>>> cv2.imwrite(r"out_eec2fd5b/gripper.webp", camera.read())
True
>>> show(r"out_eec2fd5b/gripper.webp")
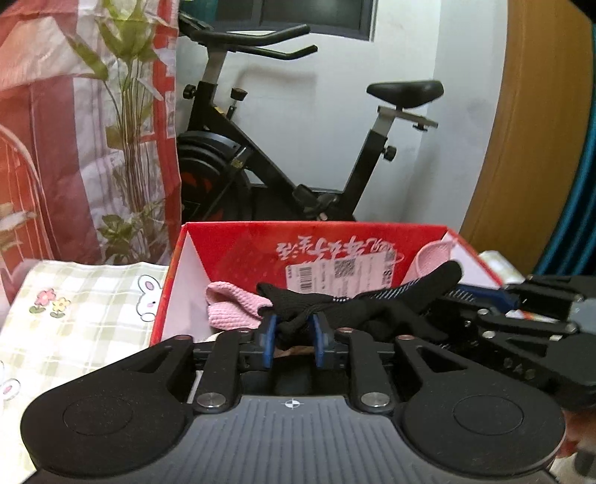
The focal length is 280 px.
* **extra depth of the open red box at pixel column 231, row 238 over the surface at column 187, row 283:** 46 millimeters
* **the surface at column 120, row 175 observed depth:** 561 millimeters
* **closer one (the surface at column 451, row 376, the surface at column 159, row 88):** the surface at column 451, row 376
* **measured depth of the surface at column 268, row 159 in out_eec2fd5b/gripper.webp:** 906 millimeters
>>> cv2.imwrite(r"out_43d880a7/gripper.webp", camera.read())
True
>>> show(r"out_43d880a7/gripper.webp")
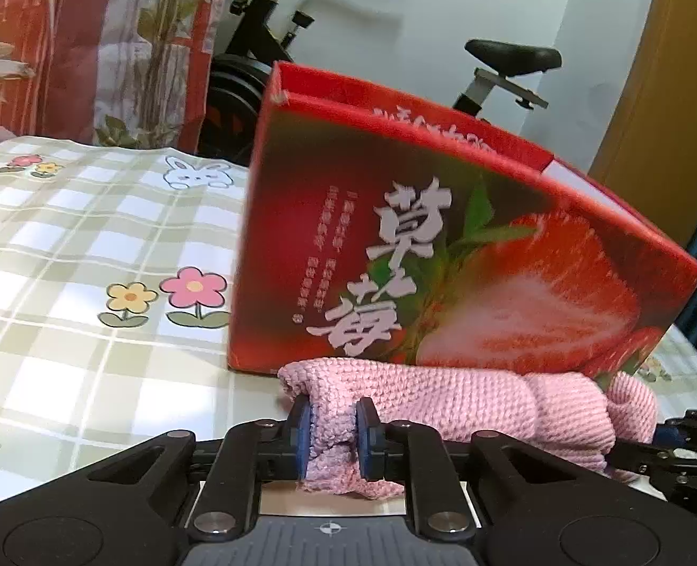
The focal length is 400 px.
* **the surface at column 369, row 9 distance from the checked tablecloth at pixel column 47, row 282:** 1226 millimeters
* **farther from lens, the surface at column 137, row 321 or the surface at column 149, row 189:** the surface at column 149, row 189
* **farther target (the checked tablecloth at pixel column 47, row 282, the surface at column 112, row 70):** the surface at column 112, row 70
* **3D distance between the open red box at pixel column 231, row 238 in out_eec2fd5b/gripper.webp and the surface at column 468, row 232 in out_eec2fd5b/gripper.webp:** 629 millimeters
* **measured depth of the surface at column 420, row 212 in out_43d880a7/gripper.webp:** 148 millimeters
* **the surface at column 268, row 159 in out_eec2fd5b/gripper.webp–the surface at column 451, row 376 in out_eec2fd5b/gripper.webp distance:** 923 millimeters
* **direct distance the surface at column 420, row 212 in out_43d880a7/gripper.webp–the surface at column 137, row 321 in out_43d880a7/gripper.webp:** 154 millimeters
